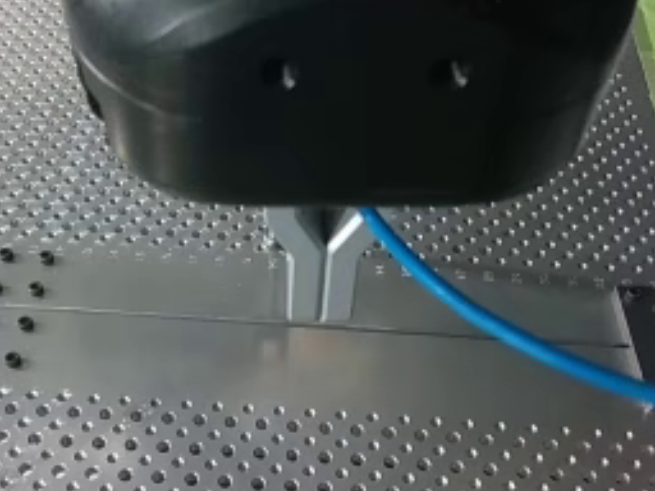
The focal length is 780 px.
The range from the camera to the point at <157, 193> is 617 millimetres.
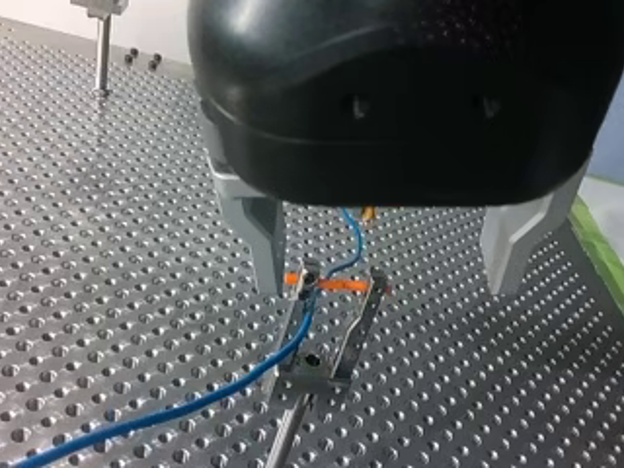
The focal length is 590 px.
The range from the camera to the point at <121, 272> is 428 millimetres.
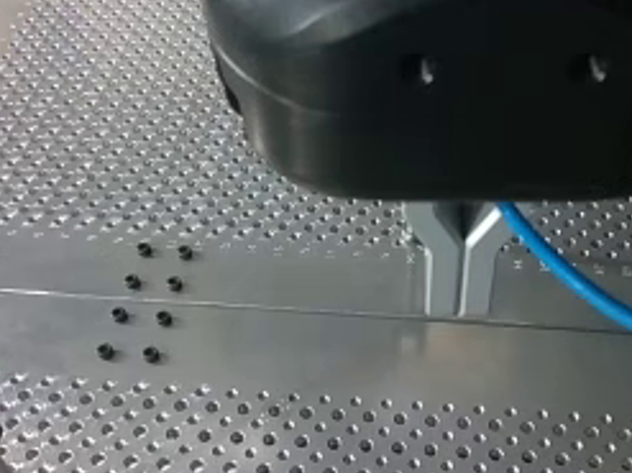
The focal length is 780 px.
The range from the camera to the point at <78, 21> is 803 millimetres.
